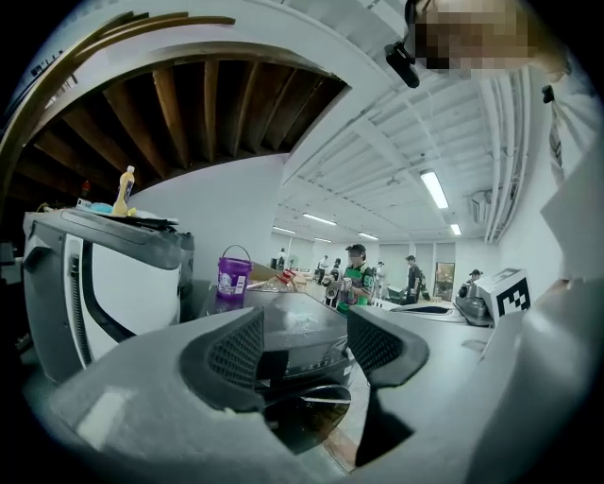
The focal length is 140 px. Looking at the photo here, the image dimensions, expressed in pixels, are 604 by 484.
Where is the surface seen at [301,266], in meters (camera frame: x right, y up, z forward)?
(-0.072, -1.103, 5.718)

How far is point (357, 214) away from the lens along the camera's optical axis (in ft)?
12.825

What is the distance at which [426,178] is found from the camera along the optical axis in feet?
4.414

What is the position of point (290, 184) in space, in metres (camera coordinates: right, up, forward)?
(-0.282, 1.165, 2.945)

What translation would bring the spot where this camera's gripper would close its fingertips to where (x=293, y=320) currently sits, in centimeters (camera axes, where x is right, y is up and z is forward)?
(-4.7, -25.6, 38.3)

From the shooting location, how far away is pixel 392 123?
3.780 ft

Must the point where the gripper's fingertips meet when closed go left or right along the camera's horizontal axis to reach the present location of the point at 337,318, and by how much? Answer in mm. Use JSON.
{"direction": "right", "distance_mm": 142}

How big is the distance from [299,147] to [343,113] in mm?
679

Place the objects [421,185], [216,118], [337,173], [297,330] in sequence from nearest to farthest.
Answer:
[297,330] < [216,118] < [421,185] < [337,173]

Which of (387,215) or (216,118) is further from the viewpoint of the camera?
(387,215)

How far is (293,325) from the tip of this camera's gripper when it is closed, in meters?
0.428

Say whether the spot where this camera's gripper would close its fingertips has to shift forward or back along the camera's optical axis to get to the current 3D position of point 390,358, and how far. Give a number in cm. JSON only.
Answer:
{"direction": "back", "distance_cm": 6.5}

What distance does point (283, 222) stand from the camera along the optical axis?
530.8 centimetres

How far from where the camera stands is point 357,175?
228.0 centimetres

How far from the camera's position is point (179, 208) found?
1.227m

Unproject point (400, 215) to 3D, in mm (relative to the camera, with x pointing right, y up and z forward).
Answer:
(2586, 636, 3339)

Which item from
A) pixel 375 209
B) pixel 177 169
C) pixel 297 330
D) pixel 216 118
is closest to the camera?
pixel 297 330

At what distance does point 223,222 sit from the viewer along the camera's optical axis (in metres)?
1.494

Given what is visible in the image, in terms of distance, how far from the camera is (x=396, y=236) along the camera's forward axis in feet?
15.399

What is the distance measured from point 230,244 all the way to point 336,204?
2.806 m

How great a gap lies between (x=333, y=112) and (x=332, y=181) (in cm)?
165.4

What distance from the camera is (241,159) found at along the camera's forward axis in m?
1.520

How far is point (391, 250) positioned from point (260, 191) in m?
5.249

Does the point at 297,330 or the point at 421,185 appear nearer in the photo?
the point at 297,330

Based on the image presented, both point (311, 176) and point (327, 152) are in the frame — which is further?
point (311, 176)

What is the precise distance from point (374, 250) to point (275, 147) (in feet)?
17.303

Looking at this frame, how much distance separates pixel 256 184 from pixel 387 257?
534.7 cm
